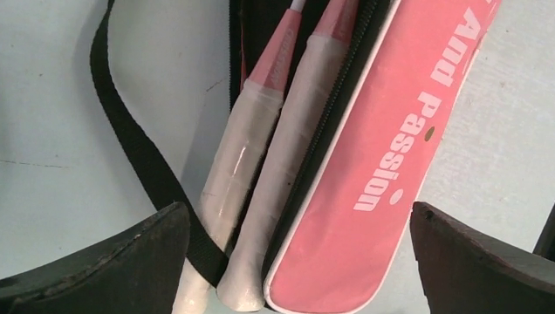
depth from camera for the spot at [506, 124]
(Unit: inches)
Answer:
10.5 inches
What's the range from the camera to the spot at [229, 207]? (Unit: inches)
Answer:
8.6 inches
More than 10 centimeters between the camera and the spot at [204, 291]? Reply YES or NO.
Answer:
YES
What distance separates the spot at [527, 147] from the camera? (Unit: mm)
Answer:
272 millimeters
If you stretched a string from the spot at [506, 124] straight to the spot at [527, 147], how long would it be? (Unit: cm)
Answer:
2.8 centimeters
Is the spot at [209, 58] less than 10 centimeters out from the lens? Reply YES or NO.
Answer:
NO
